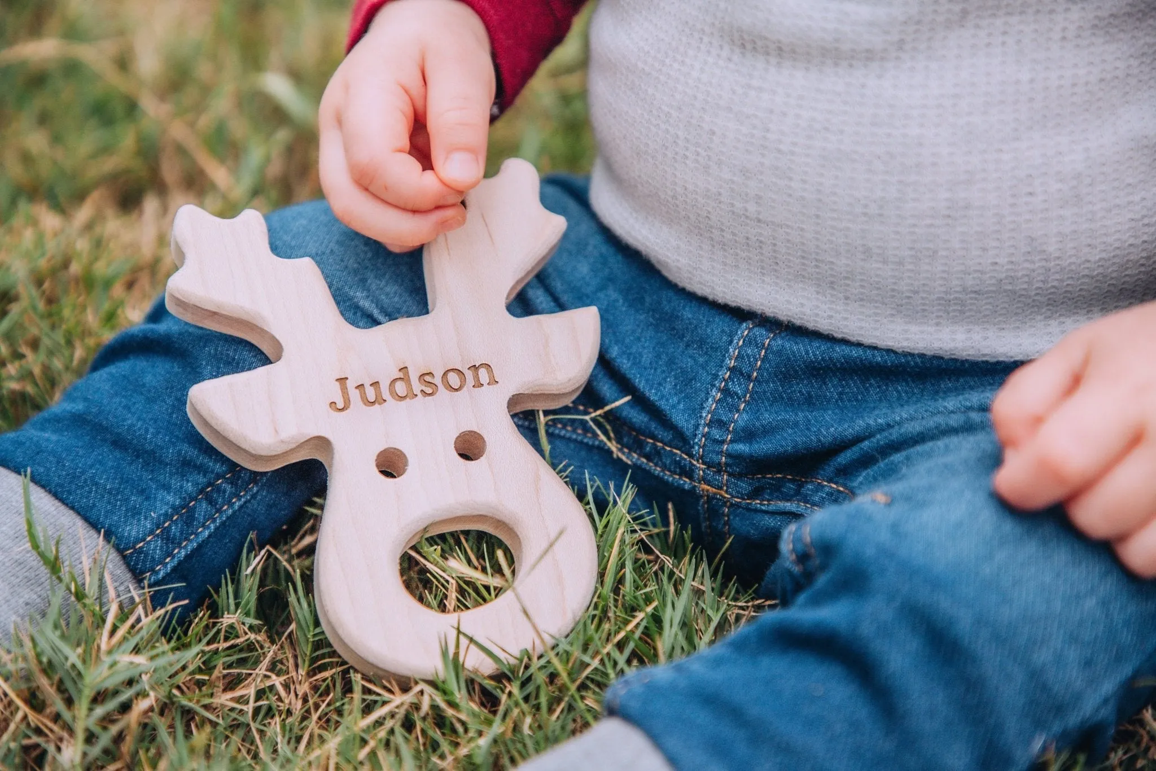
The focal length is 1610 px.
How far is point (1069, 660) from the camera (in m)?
0.37
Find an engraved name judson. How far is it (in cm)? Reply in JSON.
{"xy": [407, 386], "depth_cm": 41.5}
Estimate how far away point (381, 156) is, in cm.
42.0
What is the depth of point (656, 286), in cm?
46.6
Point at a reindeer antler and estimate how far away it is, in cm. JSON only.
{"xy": [242, 280], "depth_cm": 41.8}
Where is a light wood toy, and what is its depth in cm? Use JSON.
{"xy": [408, 421], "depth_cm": 41.1}
